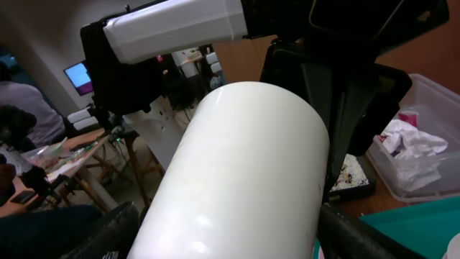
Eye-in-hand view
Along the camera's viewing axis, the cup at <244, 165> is 0.076 metres out.
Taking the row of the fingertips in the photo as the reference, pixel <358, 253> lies below it.
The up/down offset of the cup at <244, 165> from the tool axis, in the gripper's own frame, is 0.029 metres up.
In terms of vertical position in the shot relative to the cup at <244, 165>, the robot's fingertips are further down.
